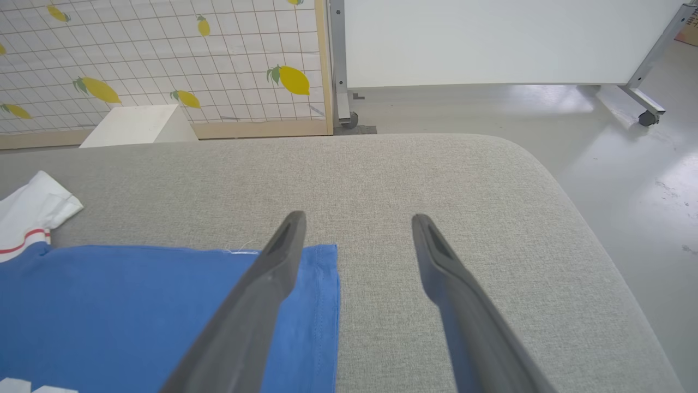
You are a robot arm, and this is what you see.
Query: Does the camera see the spot at pixel 607,316 at a greater distance than the spot at pixel 619,176? (yes/no)
Result: No
Query: Check whether the spot at pixel 72,340 lies at a greater depth than the spot at pixel 491,364. (yes/no)
Result: Yes
Query: Not the pixel distance, the real one: how far is the spot at pixel 345,291 from the spot at pixel 621,110, in cm? Round it. Digits only.
Result: 142
Query: How far away from the viewer does the spot at pixel 621,110 sit, in cm? Round it. Digits only.
Result: 104
Query: Compare the depth of the spot at pixel 120,94 and the spot at pixel 345,291. Which is farther?
Result: spot at pixel 120,94
Query: Estimate how far the spot at pixel 619,176 lies from the spot at pixel 72,340 in the physical scene. I need it in cm. Round it. Digits only.
Result: 126
